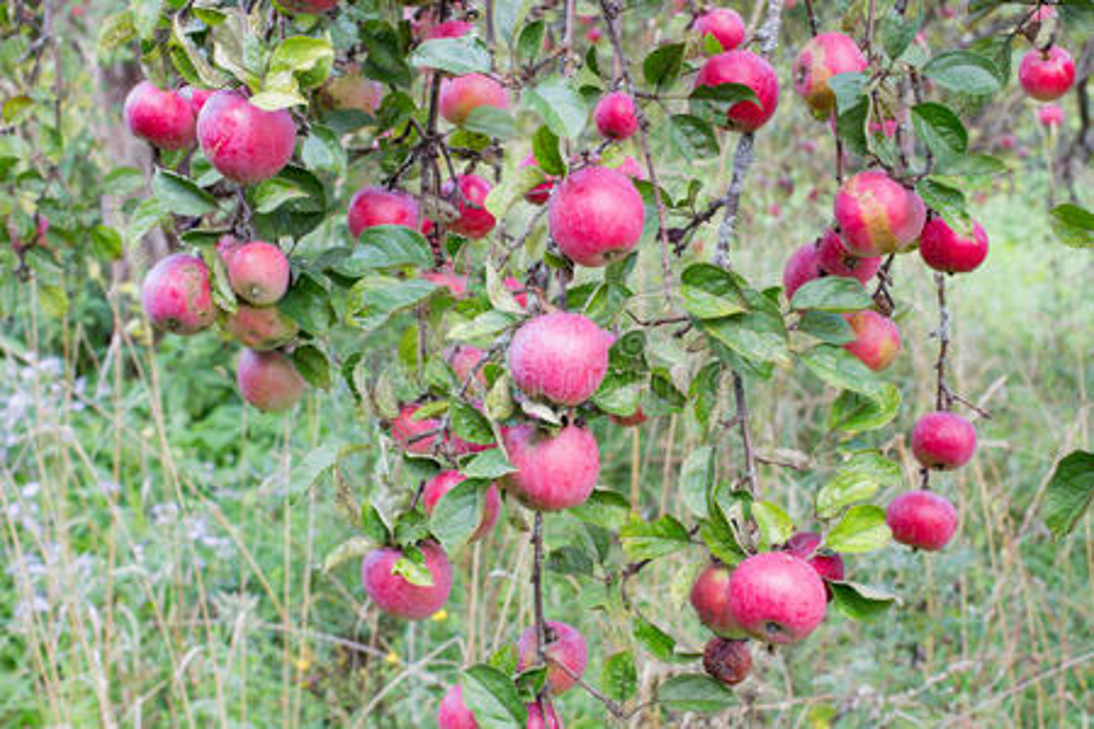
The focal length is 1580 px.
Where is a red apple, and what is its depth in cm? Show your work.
Position in the image: (596, 215)
Opposite edges: (574, 261), (618, 171)
Apparent size = sqrt((618 - 574)**2 + (261 - 171)**2) = 100 px
Physical size ~ 6.2 cm
Distance = focal length * physical size / apparent size = 1580 * 6.2 / 100 = 98.0 cm
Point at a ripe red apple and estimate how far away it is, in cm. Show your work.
Position in the image: (776, 596)
Opposite edges: (730, 577), (822, 618)
Apparent size = sqrt((822 - 730)**2 + (618 - 577)**2) = 101 px
Physical size ~ 6.3 cm
Distance = focal length * physical size / apparent size = 1580 * 6.3 / 101 = 98.6 cm
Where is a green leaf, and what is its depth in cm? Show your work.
Position in the image: (694, 693)
Opposite edges: (657, 691), (735, 698)
Apparent size = sqrt((735 - 657)**2 + (698 - 691)**2) = 78 px
Physical size ~ 5.4 cm
Distance = focal length * physical size / apparent size = 1580 * 5.4 / 78 = 109.4 cm
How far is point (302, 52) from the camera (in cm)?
101.3
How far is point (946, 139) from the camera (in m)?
1.062
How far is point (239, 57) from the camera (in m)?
1.020
